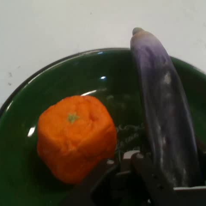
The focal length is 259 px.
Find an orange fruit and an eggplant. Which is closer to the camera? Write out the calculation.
Orange fruit: at (76, 137), depth: about 18.5 cm
Eggplant: at (164, 120), depth: about 16.3 cm
Compare the depths: 16.3 < 18.5
Answer: eggplant
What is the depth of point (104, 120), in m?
0.19
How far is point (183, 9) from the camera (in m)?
0.40
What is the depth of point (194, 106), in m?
0.26
